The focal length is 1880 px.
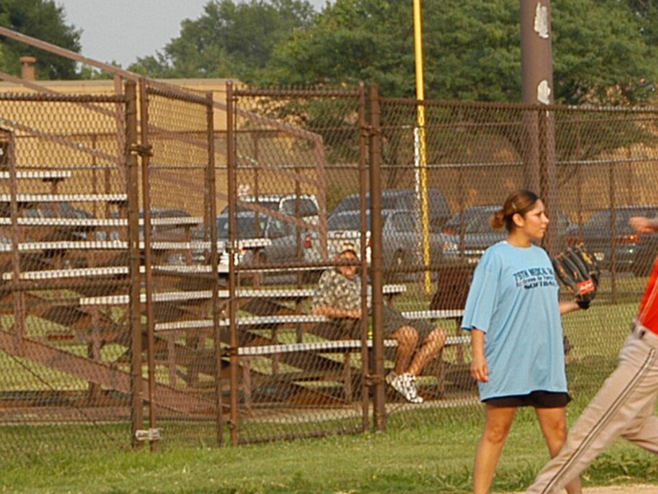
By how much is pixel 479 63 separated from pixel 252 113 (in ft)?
117

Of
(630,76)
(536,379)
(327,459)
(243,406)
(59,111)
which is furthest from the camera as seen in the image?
(630,76)

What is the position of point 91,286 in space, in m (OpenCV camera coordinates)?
(-1.95, 0.32, 15.45)

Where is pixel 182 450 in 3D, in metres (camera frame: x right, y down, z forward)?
(-1.09, 1.51, 13.97)

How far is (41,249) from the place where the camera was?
15.6 m

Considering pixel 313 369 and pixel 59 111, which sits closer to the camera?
pixel 313 369

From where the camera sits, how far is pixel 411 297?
668 inches

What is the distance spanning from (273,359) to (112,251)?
5.58 ft

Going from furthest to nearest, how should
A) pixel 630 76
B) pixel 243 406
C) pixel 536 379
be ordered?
pixel 630 76, pixel 243 406, pixel 536 379

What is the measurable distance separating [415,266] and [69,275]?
9.47ft

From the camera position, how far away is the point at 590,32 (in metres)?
54.4

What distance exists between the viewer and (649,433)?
965 cm

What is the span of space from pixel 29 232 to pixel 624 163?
7.17 metres

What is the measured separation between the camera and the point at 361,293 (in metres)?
14.8

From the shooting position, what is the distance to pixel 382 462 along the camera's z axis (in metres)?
13.1

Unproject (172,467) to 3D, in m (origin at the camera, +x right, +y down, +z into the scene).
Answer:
(-1.09, 1.54, 13.14)

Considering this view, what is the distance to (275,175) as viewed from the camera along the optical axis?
2386cm

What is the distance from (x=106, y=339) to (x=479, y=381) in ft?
22.5

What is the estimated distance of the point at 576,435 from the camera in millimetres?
9549

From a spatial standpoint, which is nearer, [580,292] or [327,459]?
[580,292]

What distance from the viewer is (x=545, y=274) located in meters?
9.83

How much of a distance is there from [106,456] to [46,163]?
16.1 metres

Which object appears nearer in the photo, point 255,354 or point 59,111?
point 255,354
